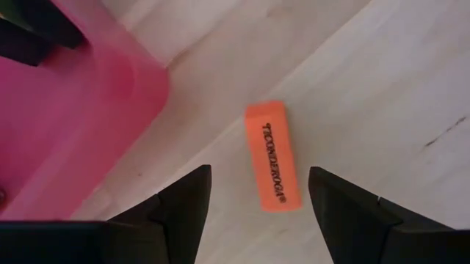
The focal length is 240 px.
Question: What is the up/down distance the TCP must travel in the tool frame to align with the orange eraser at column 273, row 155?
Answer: Looks like 0.1 centimetres up.

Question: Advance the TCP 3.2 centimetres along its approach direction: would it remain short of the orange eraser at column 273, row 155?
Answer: no

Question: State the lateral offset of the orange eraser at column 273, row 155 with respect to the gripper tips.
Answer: Should be 0.9 centimetres to the right.

